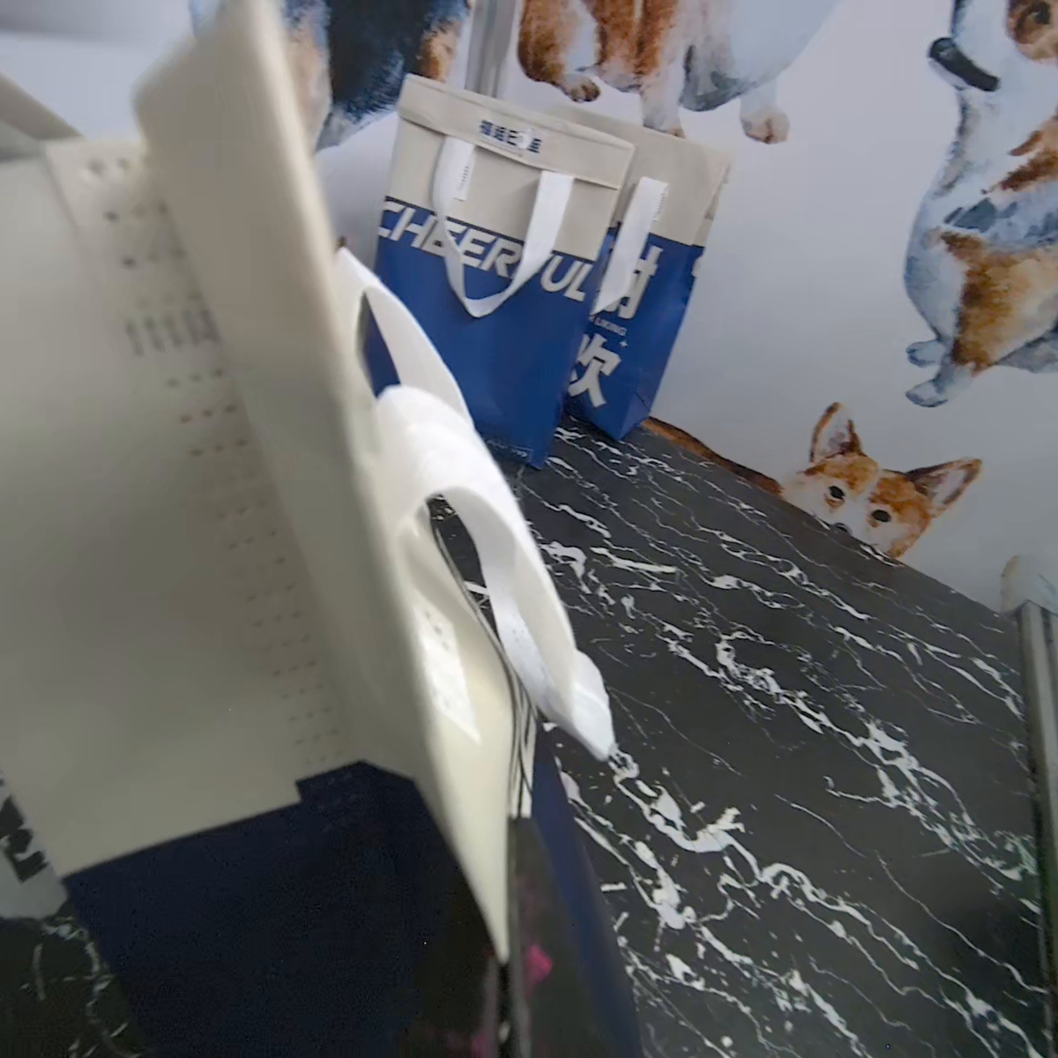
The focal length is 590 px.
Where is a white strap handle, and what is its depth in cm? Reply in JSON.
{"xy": [651, 192], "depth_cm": 54.4}
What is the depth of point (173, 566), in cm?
7.8
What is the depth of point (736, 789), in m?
0.362
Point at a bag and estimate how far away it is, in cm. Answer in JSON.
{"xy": [504, 178], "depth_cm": 46.9}
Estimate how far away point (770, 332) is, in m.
0.626
